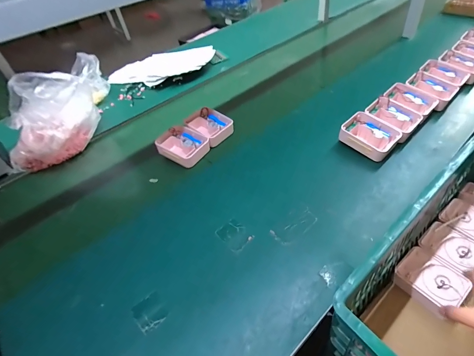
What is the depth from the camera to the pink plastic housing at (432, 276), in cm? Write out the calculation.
Opposite edges: (402, 259), (463, 302)
Actual size parallel to the image plane ~ 15.9 cm
Size in pixels = sqrt((463 - 402)**2 + (302 - 259)**2) = 75 px
Focal length ~ 280 px
Distance = focal length * actual size / size in pixels = 280 * 15.9 / 75 = 59.4 cm
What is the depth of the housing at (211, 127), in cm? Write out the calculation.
Opposite edges: (195, 111), (226, 138)
Actual size parallel to the image plane ~ 12.7 cm
Size in pixels = sqrt((226 - 195)**2 + (138 - 111)**2) = 41 px
Distance = focal length * actual size / size in pixels = 280 * 12.7 / 41 = 86.7 cm
